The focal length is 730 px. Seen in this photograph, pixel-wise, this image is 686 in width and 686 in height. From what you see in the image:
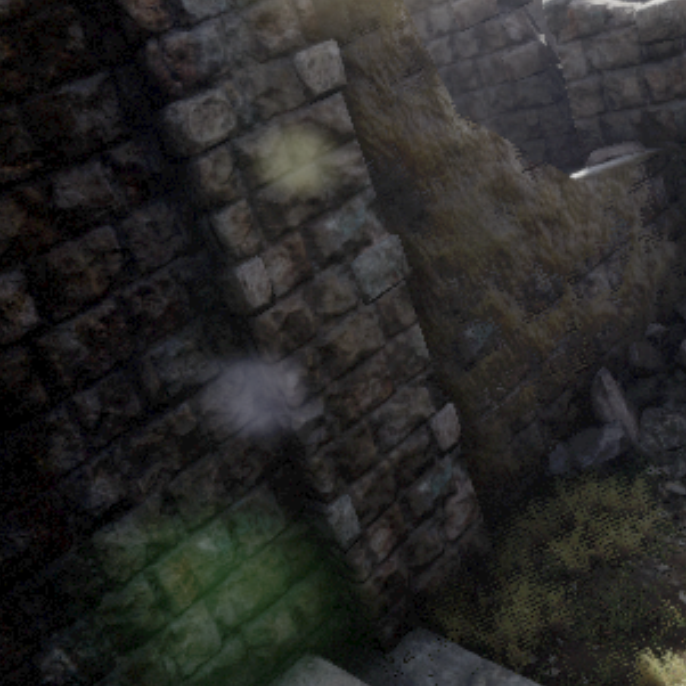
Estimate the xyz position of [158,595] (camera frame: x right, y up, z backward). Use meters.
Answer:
(-1.20, -1.59, -4.78)

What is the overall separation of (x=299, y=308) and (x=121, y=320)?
3.81ft

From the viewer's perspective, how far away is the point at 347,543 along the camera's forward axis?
17.2ft

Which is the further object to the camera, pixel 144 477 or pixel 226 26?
pixel 144 477

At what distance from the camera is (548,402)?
23.1 ft

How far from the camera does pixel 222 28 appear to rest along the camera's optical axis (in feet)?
14.0

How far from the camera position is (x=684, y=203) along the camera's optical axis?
8.21 m

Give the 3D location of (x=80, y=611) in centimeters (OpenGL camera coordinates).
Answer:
(-159, -159, -447)

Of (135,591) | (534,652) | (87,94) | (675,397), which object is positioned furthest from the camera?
(675,397)

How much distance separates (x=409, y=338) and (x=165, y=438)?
76.2 inches

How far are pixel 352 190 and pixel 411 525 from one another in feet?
8.28

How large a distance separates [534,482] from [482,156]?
3033mm

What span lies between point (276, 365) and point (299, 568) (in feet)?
5.25

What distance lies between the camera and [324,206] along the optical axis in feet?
16.1

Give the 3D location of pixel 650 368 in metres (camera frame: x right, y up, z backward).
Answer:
(3.06, -0.20, -7.72)

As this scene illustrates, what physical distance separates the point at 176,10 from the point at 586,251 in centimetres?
470

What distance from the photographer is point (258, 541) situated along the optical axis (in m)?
5.20

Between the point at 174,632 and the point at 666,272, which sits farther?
the point at 666,272

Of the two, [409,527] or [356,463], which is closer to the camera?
[356,463]

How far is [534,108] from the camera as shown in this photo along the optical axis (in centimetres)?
929

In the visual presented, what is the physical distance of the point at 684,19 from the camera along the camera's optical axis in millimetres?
7279

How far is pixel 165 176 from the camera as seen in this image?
4.45m

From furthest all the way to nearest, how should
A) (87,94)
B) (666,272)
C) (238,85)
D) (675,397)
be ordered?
(666,272), (675,397), (238,85), (87,94)
